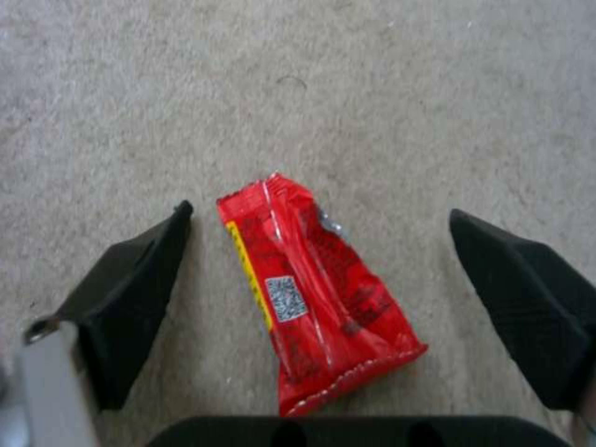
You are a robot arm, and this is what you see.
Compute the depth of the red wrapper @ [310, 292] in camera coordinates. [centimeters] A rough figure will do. 11 cm
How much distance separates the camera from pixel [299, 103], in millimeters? 154 mm
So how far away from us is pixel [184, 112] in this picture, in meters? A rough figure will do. 0.14 m
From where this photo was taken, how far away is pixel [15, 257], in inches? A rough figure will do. 4 in
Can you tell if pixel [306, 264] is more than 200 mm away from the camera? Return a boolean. False
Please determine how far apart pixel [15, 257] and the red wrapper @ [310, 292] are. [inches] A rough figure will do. 4 in
